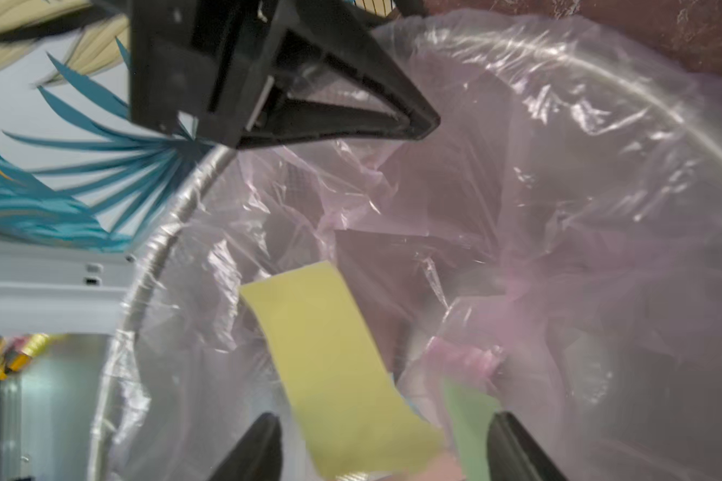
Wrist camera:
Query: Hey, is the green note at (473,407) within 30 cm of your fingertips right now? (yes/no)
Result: yes
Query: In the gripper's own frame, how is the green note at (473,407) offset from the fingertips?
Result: right by 5.1 cm / down by 9.8 cm / forward by 8.4 cm
